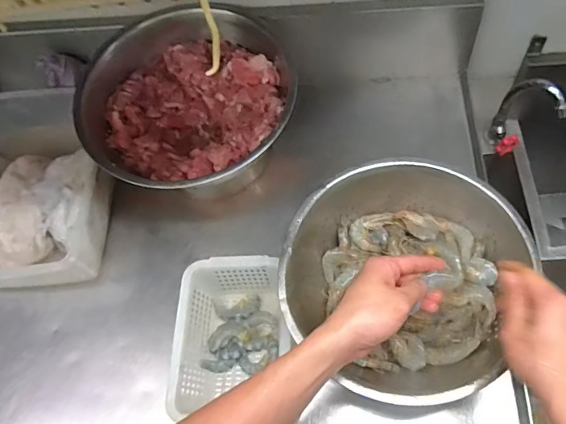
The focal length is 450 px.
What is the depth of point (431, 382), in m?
0.582
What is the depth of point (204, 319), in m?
0.619
